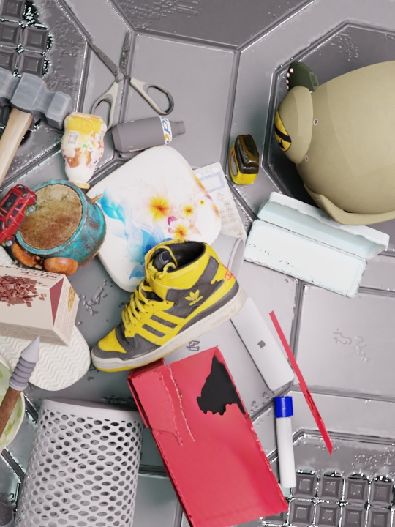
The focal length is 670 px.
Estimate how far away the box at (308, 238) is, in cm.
102.6
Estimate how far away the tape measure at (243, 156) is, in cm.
102.8
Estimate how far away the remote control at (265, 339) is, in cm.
103.6
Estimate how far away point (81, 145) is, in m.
0.96
